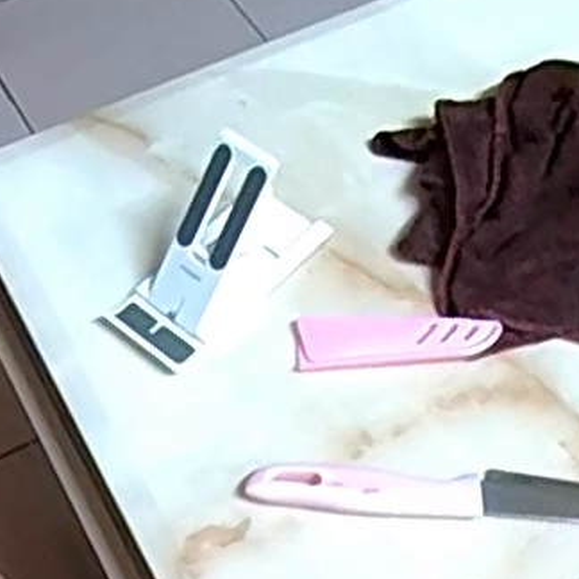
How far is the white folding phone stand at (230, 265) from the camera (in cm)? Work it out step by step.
Endpoints: (278, 163), (137, 347)
Actual span ≈ 11.1 cm
Apparent span = √((278 − 137)² + (347 − 163)²) = 232 px
Focal length ≈ 1080 px
Distance = focal length × actual span / apparent span = 1080 × 11.1 / 232 = 51.7 cm
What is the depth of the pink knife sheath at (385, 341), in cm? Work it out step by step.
Endpoints: (293, 336), (501, 336)
Actual span ≈ 10.2 cm
Apparent span = 501 − 293 = 208 px
Distance = focal length × actual span / apparent span = 1080 × 10.2 / 208 = 53.0 cm
